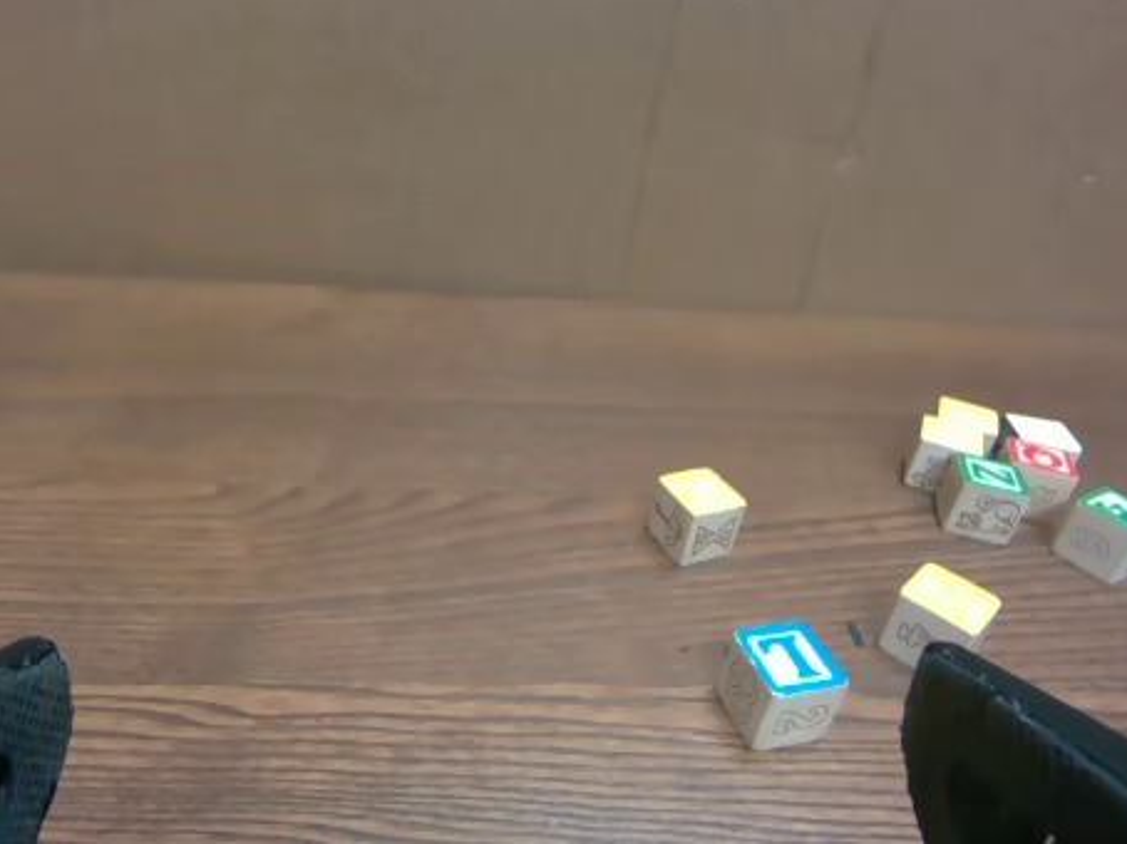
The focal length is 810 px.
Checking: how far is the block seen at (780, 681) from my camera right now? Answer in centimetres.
27.8cm

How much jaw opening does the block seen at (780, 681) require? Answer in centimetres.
4.4cm

